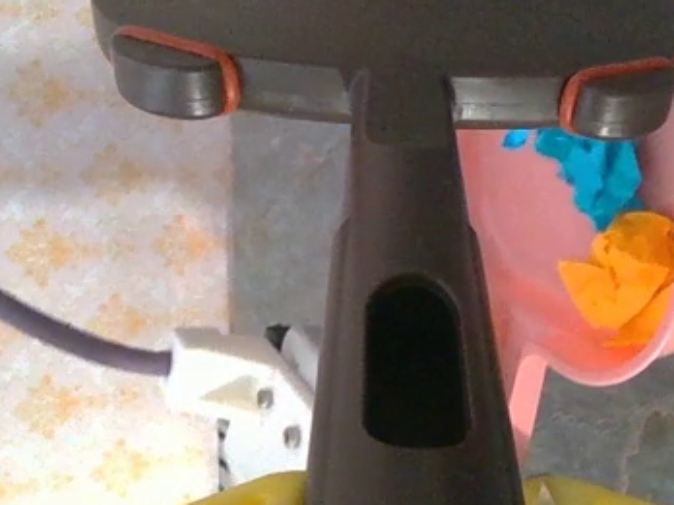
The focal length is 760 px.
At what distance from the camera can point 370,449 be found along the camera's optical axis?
7.9 cm

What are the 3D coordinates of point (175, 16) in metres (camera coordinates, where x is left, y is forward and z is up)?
(0.035, 0.172, 0.052)

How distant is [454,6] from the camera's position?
16.8cm

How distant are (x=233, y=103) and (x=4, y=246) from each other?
1.985 feet

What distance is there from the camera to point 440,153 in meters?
0.12

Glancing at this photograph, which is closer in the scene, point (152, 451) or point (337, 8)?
point (337, 8)

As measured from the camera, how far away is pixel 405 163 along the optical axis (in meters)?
0.12

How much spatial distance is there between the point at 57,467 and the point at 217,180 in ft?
1.01

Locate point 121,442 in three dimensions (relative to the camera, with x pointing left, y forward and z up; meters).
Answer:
(0.206, 0.769, -0.183)

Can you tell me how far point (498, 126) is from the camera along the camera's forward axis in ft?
0.52

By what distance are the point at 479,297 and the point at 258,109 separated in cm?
8.2

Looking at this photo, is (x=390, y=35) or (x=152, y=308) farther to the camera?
(x=152, y=308)

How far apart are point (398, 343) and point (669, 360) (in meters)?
0.21

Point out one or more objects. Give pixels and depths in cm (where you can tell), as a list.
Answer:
- orange scrap (632, 269)
- dark brush handle (399, 331): 9.7 cm
- cyan scrap (593, 171)

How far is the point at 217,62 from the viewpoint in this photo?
159 millimetres

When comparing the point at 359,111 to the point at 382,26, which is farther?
the point at 382,26

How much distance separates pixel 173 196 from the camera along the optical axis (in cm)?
76.5

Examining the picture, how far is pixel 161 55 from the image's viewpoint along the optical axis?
6.39 inches
